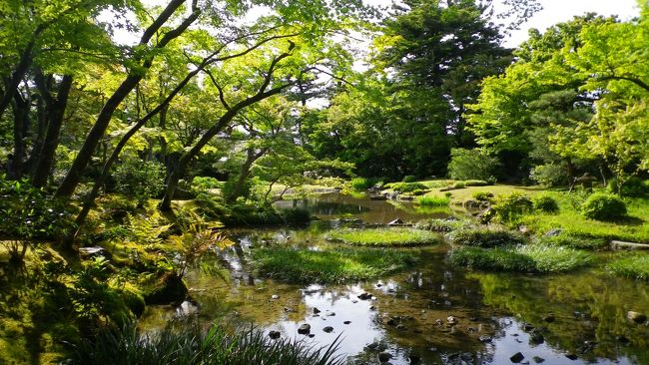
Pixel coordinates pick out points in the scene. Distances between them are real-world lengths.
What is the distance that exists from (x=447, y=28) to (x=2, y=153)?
33.7 metres

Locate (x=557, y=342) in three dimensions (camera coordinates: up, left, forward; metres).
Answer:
(-2.31, -3.36, 6.17)

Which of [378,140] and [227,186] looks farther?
[378,140]

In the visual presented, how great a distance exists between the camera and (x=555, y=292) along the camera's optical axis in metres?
8.58

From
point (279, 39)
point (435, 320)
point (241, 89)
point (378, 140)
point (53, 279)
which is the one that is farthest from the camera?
point (378, 140)

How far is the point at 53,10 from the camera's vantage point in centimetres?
566

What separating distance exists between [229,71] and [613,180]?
16099 millimetres

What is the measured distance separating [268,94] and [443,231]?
815 cm

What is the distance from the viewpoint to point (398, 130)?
3606 centimetres

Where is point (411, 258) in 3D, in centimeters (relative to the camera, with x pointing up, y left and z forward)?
(-201, -230, 1129)

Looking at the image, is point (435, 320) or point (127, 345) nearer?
point (127, 345)

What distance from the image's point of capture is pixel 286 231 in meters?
16.7

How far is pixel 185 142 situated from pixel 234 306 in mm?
14987

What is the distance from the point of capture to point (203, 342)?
4.15 m

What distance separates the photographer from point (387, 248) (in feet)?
42.0

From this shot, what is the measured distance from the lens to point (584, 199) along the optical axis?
1714 centimetres

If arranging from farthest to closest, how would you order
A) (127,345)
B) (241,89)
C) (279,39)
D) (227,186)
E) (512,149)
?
(512,149) > (227,186) > (241,89) > (279,39) > (127,345)

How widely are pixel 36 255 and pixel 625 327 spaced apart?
344 inches

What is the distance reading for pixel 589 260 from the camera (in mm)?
10766

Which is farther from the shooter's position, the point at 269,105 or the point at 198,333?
the point at 269,105

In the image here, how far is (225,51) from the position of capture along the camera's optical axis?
12102mm

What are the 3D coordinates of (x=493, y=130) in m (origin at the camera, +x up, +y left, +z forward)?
(3.61, -11.67, 29.53)

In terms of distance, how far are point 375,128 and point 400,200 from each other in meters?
11.1
